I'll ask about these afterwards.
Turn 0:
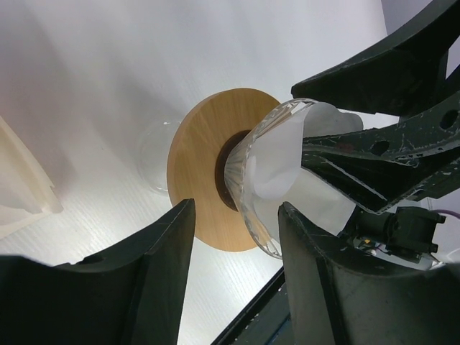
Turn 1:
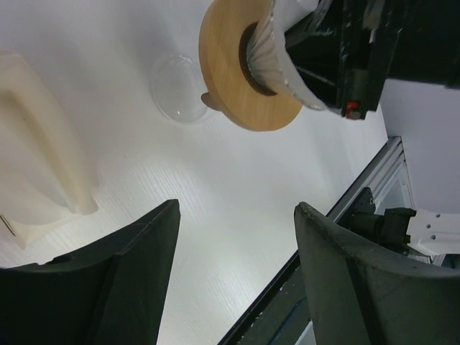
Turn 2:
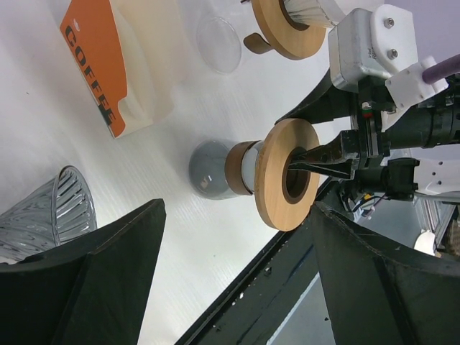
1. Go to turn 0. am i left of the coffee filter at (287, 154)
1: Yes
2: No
1
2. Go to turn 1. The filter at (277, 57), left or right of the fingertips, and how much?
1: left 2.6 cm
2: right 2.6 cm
2
